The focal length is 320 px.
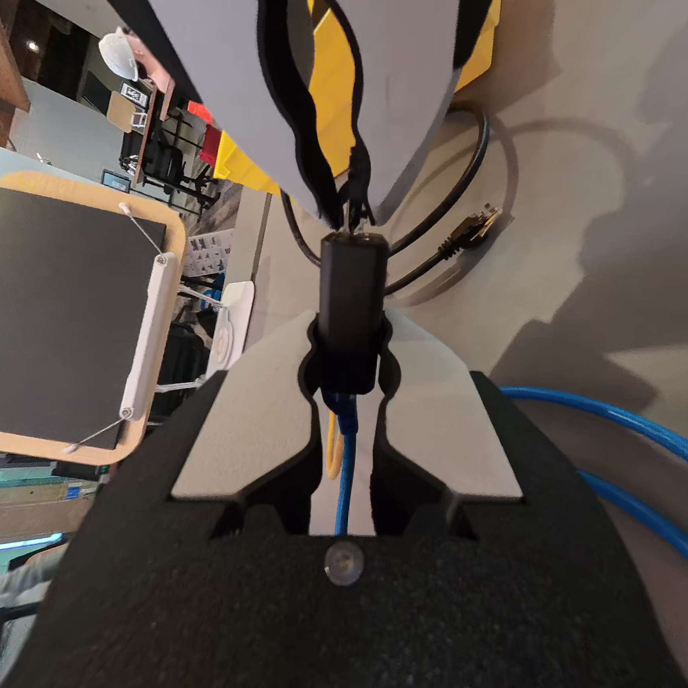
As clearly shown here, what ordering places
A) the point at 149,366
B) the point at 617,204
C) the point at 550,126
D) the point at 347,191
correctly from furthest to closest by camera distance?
1. the point at 149,366
2. the point at 550,126
3. the point at 617,204
4. the point at 347,191

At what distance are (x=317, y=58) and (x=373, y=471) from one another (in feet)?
0.83

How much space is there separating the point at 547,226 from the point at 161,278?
0.40 metres

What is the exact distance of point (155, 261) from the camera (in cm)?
39.6

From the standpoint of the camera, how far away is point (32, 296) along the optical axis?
0.40 metres

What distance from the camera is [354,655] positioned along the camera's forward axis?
41 mm

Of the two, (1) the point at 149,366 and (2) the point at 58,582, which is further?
(1) the point at 149,366

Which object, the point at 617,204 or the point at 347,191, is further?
the point at 617,204

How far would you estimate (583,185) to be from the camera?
6.10 inches

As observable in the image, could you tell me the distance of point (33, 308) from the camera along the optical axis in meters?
0.40

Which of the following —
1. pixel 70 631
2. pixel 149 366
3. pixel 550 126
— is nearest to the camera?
pixel 70 631

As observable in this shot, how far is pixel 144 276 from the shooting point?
1.319 feet

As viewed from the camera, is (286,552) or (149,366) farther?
(149,366)

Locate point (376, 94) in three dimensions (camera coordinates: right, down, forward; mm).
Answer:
(8, -60, 77)

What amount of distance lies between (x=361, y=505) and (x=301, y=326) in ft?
0.59

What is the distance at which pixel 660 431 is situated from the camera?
0.11 m

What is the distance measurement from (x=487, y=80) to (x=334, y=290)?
0.721 feet

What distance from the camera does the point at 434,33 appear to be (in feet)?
0.22

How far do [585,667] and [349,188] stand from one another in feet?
0.39

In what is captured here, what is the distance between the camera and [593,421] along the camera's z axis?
13.7 cm

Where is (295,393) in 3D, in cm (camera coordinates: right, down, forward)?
(-1.3, 1.3, 8.6)

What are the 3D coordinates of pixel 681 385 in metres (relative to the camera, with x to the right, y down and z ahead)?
(0.126, 0.015, 0.118)

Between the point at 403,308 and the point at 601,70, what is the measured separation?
0.16 metres
